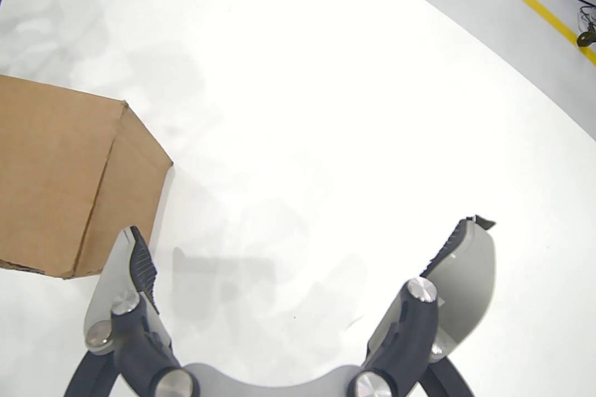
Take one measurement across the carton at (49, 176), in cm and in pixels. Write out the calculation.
Actual size ≈ 8.1 cm
Opposite edges: (29, 271), (69, 89)
Apparent size = √((69 − 29)² + (271 − 89)²) = 186 px
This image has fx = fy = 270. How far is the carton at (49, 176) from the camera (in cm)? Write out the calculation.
Distance = focal length × actual size / apparent size = 270 × 8.1 / 186 = 11.8 cm
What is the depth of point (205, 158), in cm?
20.3
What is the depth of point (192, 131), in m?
0.204
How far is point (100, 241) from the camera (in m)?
0.124
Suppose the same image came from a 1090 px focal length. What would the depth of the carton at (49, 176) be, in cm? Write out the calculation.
Distance = focal length × actual size / apparent size = 1090 × 8.1 / 186 = 47.5 cm
